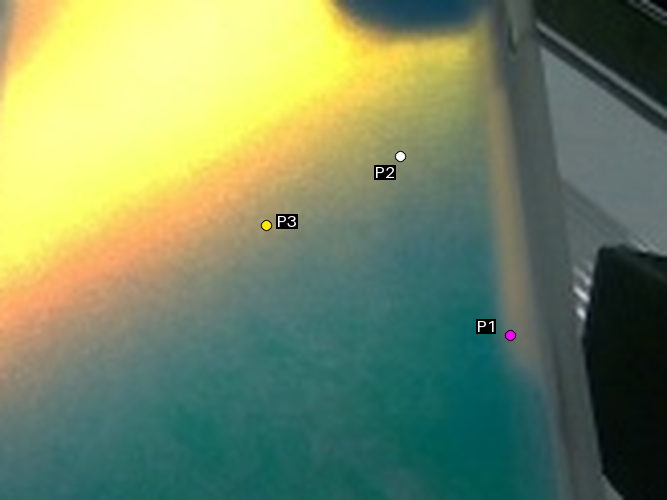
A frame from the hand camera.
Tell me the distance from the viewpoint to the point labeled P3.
9.3 cm

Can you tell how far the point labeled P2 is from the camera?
10.0 cm

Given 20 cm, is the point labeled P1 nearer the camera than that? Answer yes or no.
yes

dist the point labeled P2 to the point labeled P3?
1.7 cm

